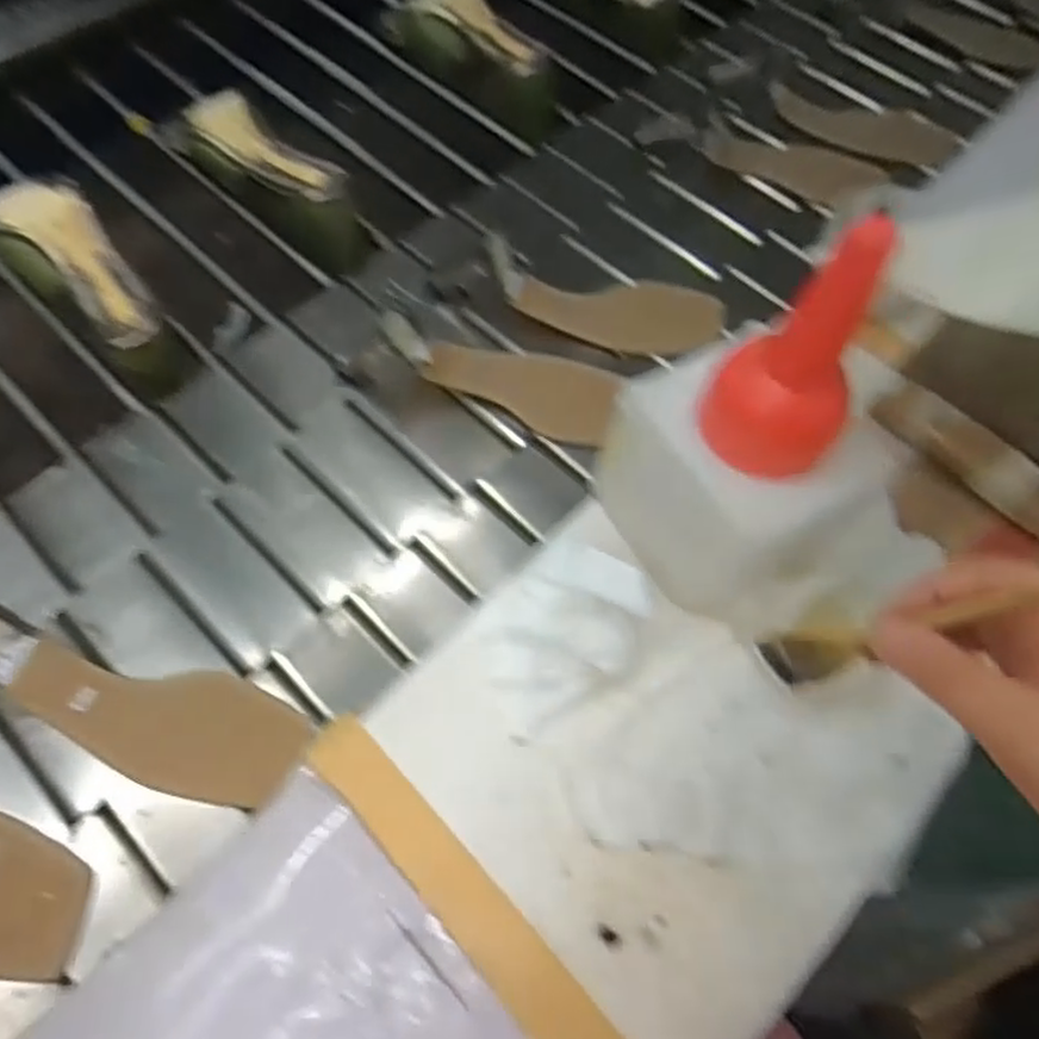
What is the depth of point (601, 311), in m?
0.63
